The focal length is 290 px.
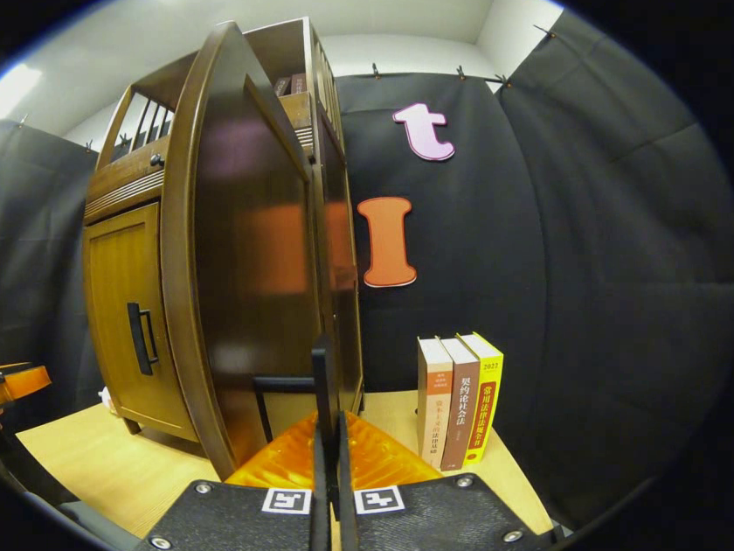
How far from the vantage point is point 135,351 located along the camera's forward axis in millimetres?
329

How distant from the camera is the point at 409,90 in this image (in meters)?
0.85

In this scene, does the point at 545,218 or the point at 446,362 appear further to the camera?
the point at 545,218

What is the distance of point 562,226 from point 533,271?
199 mm

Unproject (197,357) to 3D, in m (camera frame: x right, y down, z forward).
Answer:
(-0.066, 0.037, 0.091)

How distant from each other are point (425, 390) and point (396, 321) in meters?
0.43

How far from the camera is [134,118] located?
34.61 inches

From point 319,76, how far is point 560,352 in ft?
3.50

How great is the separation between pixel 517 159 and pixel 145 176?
1073 millimetres

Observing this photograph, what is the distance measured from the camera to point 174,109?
2.109 ft

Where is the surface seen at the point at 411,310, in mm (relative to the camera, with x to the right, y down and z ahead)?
(135, 117, 836)

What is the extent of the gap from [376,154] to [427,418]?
83.5 centimetres

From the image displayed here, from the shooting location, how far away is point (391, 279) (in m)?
0.83

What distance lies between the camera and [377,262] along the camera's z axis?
32.65 inches

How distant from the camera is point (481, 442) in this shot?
384 millimetres

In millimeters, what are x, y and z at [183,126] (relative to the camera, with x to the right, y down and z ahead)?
(-77, -76, 87)

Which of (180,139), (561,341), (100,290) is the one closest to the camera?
(180,139)

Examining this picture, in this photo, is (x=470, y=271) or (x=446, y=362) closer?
(x=446, y=362)

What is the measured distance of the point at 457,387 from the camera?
0.37m

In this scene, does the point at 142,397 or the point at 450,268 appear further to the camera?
the point at 450,268

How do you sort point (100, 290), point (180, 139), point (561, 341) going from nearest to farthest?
point (180, 139)
point (100, 290)
point (561, 341)

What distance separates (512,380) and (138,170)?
1.19 m

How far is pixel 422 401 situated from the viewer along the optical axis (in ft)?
1.54
